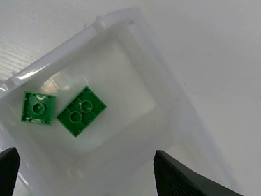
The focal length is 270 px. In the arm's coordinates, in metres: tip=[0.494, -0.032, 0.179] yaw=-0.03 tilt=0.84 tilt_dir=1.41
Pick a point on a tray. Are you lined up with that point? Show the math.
Tray: at (114, 22)
Where the gripper would land if it went straight down: (71, 130)
Error right in the image: about 0.034 m
Error up in the image: about 0.101 m
Image right, in the arm's axes = (cos(yaw), sin(yaw)) = (cos(-0.03), sin(-0.03)) = (1.000, -0.030)
Image up, in the arm's axes = (-sin(yaw), cos(yaw)) = (0.030, 1.000)
Move = error right * image right + error up * image up = 0.034 * (1.000, -0.030) + 0.101 * (0.030, 1.000) = (0.037, 0.100) m
Goal = tip + move = (0.494, -0.032) + (0.037, 0.100) = (0.531, 0.068) m
Length of the move = sqrt(0.037^2 + 0.100^2) = 0.107 m
Lined up (within 0.02 m)? 0.107 >= 0.02, so no
